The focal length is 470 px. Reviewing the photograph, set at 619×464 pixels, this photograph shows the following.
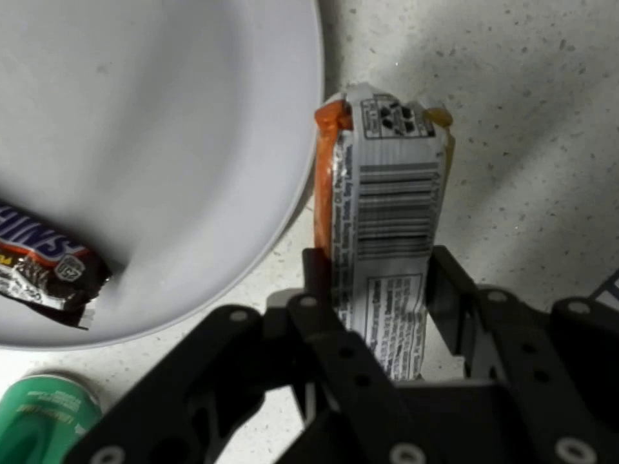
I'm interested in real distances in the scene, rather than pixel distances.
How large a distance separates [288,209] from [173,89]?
0.071 m

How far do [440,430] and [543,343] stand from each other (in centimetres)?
3.1

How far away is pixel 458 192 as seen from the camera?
234 millimetres

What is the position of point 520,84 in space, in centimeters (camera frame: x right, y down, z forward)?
(9.2, -6.5, 21.1)

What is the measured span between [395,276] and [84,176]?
14.7 cm

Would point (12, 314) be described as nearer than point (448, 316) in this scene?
No

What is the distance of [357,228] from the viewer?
0.146 metres

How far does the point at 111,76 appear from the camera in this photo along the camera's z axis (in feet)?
0.622

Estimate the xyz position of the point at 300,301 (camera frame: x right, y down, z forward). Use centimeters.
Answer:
(-0.2, 1.9, 13.0)

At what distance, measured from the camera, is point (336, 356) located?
0.096 m

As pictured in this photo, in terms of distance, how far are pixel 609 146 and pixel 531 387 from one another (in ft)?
0.620

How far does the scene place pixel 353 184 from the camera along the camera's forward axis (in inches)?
5.50

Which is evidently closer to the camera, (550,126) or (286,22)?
(286,22)

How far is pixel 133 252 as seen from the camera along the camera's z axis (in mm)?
232

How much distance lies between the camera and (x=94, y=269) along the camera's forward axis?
22.0cm

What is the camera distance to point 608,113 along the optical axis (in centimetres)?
22.1

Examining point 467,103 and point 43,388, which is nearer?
point 467,103
